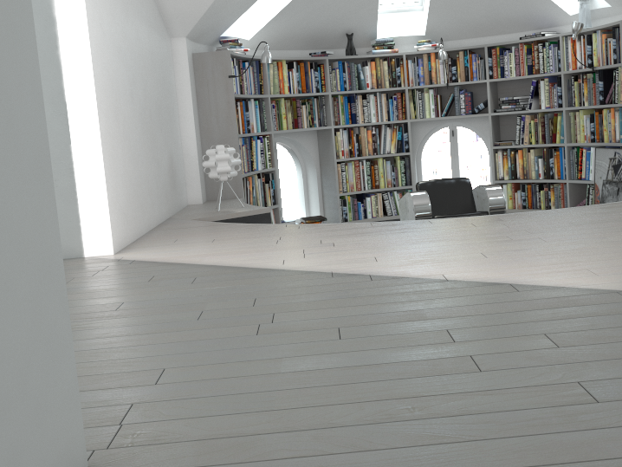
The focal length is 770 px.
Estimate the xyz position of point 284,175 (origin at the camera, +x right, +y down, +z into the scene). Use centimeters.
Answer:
(-101, -225, 2966)

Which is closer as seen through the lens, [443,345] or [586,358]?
[586,358]

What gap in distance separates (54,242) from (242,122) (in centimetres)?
616

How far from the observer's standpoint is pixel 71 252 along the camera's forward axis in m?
4.36

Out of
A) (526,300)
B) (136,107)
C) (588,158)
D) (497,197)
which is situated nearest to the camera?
(526,300)

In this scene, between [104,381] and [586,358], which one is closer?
[586,358]

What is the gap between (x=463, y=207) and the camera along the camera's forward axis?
23.2 feet

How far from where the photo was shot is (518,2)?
8094 millimetres

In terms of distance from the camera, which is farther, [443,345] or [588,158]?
[588,158]

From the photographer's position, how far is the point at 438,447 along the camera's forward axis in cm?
150

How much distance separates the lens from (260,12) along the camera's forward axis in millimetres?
7916

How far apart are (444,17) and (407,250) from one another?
5.65 metres

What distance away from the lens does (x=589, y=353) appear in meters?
1.95

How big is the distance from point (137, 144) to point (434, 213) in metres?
3.00

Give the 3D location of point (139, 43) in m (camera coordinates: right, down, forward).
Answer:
(-1.21, -1.34, 5.43)

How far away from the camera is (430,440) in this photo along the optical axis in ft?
5.03

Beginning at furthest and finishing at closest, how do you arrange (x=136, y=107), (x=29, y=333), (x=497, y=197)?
1. (x=497, y=197)
2. (x=136, y=107)
3. (x=29, y=333)

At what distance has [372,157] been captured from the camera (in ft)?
29.0

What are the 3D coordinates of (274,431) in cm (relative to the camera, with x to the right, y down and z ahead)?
(-8, 42, 165)

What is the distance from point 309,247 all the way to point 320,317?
147cm

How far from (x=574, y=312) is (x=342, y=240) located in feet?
6.33

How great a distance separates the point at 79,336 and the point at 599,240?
7.56ft

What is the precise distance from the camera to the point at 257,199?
7.82 metres
